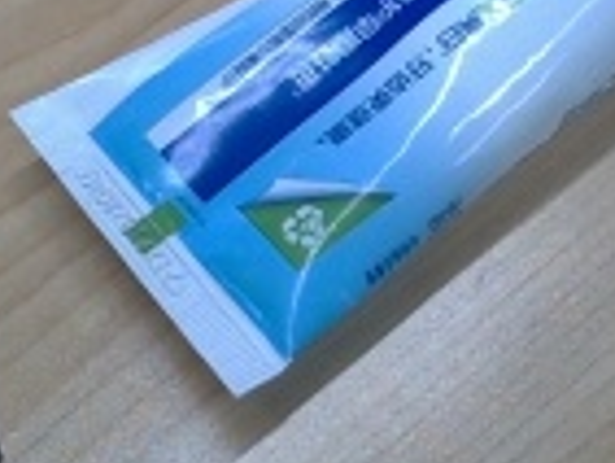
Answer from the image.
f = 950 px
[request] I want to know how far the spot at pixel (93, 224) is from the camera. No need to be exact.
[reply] 14 centimetres
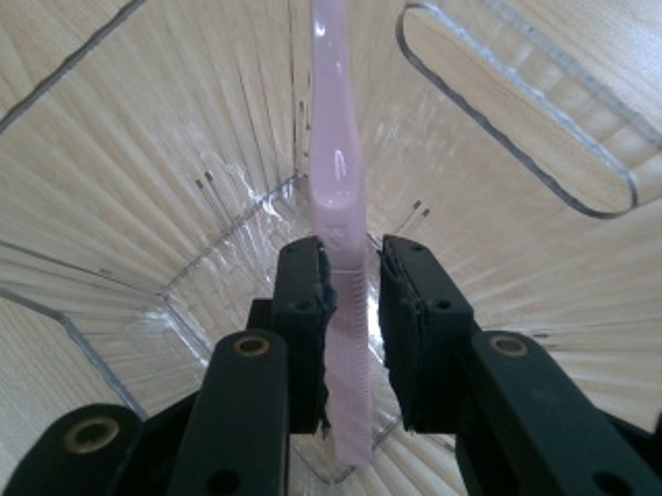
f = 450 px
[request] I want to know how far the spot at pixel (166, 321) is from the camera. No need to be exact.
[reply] 17 centimetres
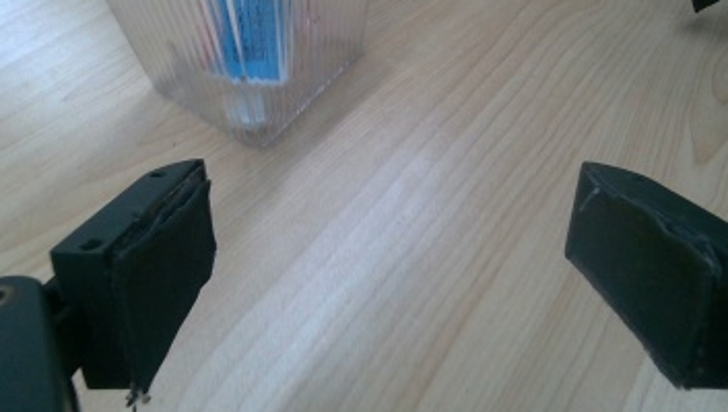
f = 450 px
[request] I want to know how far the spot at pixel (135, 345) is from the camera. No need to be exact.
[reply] 7 centimetres
